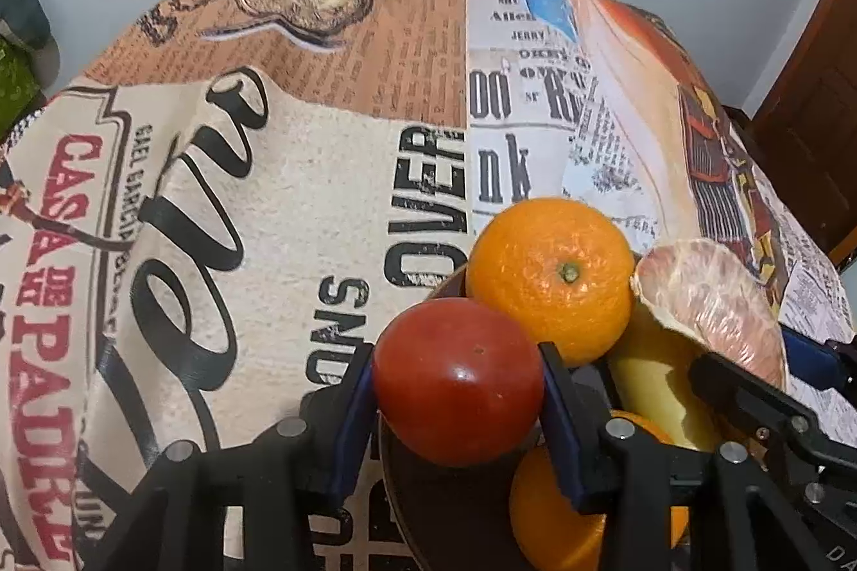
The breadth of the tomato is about 4.3 centimetres.
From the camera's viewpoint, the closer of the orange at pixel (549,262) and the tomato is the tomato.
